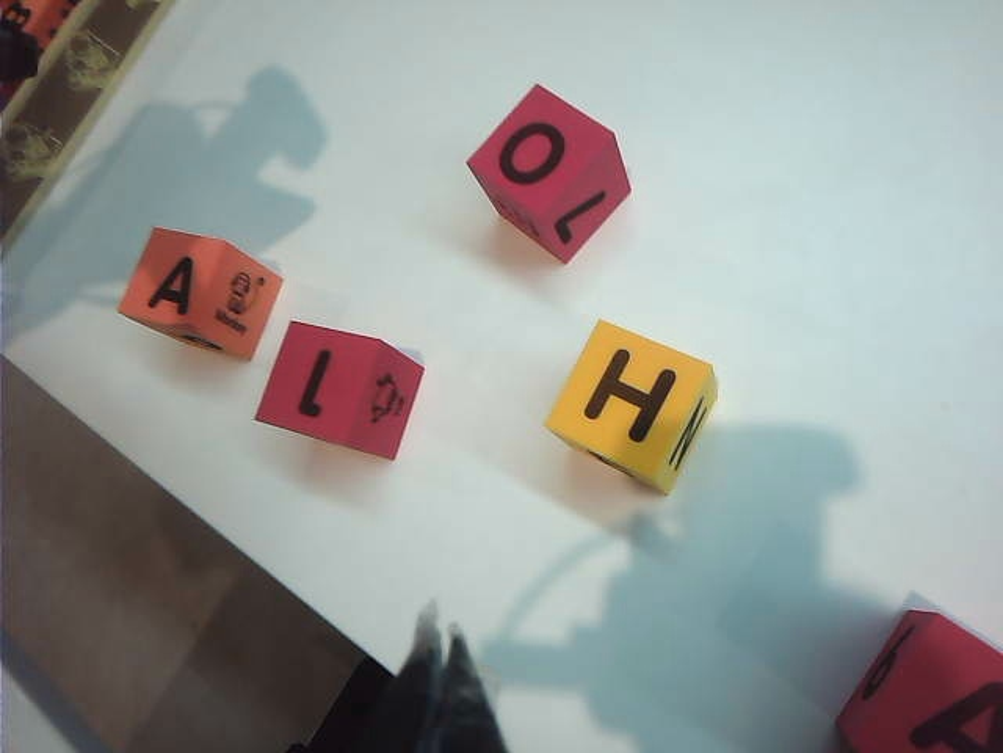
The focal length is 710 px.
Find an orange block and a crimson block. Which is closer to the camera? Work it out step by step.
Orange block: pixel (196, 289), depth ≈ 36.4 cm
Crimson block: pixel (342, 388), depth ≈ 32.1 cm
Compare the depths: 32.1 < 36.4
Closer: crimson block
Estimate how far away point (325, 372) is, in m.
0.326
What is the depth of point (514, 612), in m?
0.320
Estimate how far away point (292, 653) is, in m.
1.149
